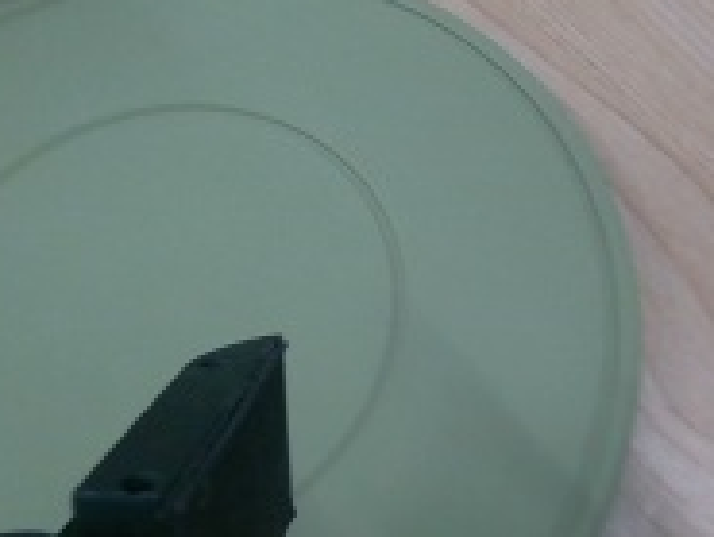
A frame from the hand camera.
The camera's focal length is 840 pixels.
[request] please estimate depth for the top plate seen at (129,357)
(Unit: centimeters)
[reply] About 14.9 cm
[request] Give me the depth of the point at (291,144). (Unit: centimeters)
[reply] About 16.5 cm
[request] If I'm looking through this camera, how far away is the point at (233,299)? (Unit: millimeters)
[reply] About 151 mm
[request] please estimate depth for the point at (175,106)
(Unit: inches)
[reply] About 6.8 in
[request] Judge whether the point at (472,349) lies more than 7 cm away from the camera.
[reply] Yes
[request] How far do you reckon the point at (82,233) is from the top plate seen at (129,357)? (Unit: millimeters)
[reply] About 28 mm
